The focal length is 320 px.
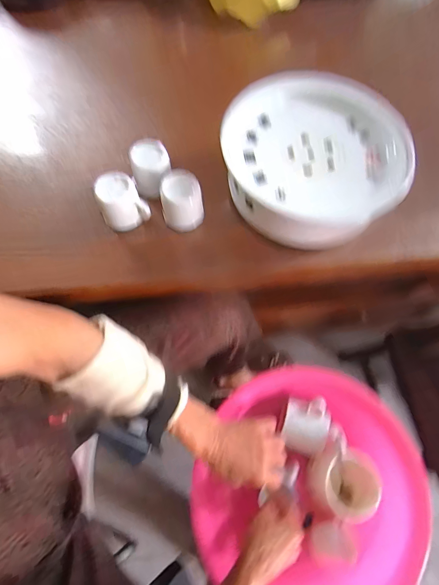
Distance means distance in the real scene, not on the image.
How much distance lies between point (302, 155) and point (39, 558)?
1.772 feet

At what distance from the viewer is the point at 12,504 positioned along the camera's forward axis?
30.3 centimetres

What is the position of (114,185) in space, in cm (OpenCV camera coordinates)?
(-13.1, -13.3, 39.6)

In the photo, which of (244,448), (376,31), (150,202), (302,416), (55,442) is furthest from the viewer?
(376,31)

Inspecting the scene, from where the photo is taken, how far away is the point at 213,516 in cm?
43.7

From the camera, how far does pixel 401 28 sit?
0.724 metres

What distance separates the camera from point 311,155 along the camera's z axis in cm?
41.0

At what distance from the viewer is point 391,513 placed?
1.500ft

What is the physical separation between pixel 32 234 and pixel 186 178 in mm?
220

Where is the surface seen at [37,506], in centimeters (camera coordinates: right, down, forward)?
(-18.5, 21.8, 32.4)

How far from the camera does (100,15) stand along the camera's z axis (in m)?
0.670

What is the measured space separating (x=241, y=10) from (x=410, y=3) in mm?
404

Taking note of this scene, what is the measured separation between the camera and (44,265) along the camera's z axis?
420 millimetres

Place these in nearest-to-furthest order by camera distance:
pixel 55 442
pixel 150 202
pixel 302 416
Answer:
pixel 55 442
pixel 150 202
pixel 302 416

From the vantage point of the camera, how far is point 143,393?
32.0cm

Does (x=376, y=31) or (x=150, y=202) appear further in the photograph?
(x=376, y=31)

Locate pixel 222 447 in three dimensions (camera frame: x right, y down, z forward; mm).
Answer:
(4, 189, 388)

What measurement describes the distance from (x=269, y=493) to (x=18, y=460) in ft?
1.064

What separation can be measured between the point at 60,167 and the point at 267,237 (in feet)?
1.081

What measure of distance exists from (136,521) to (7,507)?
1.796ft

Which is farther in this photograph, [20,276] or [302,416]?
[302,416]

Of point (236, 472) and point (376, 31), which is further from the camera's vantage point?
point (376, 31)

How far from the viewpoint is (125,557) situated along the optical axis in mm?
644
